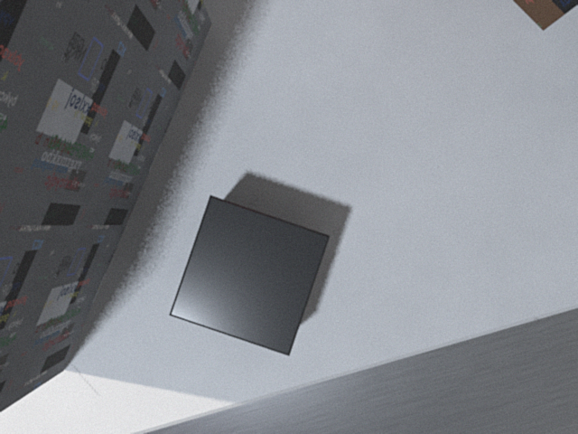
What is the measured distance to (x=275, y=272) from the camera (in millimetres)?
225

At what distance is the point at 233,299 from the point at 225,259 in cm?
1.5

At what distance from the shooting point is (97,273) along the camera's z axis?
0.26m

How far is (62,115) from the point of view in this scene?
0.16 meters

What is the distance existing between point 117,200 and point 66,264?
0.04 m

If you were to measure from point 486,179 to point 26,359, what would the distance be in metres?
0.19

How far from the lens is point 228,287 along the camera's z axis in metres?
0.23

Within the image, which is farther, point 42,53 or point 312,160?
point 312,160

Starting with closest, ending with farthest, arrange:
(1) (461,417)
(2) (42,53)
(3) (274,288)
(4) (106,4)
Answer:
(2) (42,53)
(4) (106,4)
(3) (274,288)
(1) (461,417)

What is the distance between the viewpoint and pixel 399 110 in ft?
0.89

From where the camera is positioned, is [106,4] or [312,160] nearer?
[106,4]

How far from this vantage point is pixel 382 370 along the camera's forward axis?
908mm

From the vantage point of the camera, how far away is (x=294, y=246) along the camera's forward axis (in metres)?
0.23

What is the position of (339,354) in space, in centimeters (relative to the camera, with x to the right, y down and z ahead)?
(2.1, 5.8, 27.0)

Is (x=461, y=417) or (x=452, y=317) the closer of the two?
(x=452, y=317)

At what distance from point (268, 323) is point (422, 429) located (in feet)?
2.49

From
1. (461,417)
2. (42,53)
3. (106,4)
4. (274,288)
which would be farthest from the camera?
(461,417)

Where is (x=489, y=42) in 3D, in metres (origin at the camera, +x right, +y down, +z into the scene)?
(0.085, -0.074, 0.271)

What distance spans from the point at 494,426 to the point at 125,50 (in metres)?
0.87

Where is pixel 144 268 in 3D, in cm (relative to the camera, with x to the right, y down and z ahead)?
(-6.1, 2.2, 27.0)

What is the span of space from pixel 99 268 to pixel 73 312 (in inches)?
0.81

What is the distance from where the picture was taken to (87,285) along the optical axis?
24.8 centimetres

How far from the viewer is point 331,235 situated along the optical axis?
10.64 inches
